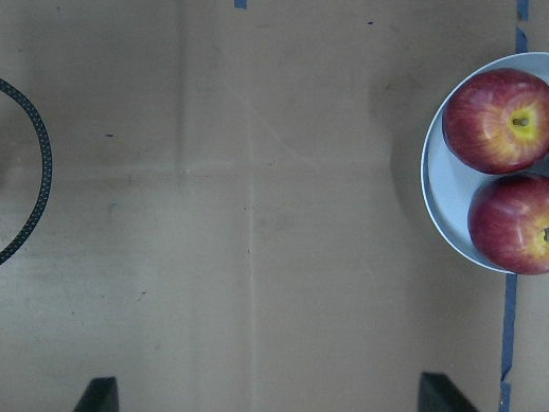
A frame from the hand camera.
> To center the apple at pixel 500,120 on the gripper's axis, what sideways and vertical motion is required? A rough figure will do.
right by 18 cm, up by 10 cm
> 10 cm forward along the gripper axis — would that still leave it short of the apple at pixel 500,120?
yes
